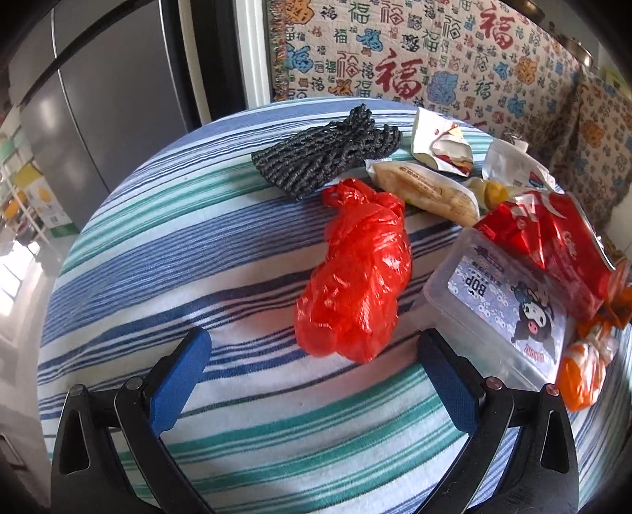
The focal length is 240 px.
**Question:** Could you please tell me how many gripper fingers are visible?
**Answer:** Two

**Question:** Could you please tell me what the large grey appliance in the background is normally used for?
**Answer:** Keeping food cold

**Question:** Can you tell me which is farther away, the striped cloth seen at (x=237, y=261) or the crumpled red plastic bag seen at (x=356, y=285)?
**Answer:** The striped cloth.

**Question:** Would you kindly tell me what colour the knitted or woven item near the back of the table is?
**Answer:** Black or dark grey

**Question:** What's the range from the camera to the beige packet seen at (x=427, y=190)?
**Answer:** 14.7cm.

